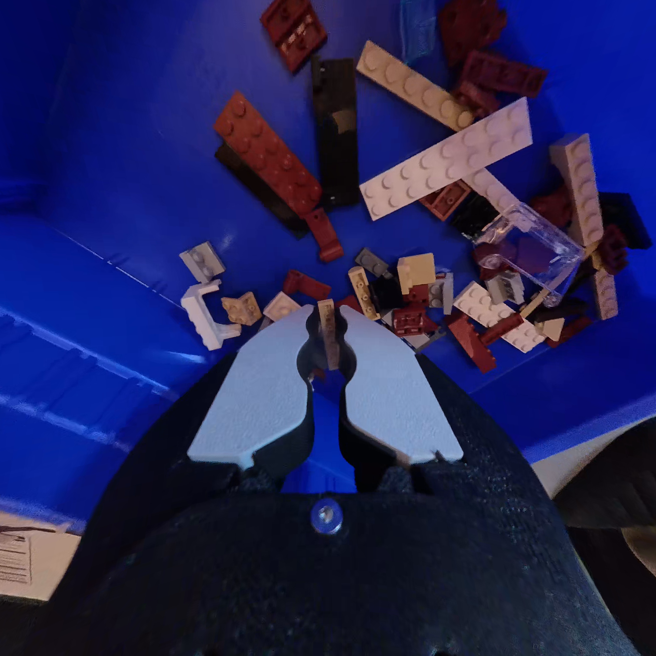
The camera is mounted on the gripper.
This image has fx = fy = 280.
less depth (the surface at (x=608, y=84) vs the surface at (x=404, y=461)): the surface at (x=404, y=461)
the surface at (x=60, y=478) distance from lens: 8.9cm
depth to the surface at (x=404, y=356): 9.4cm
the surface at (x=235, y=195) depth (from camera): 12.5cm
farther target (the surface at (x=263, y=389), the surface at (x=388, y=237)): the surface at (x=388, y=237)
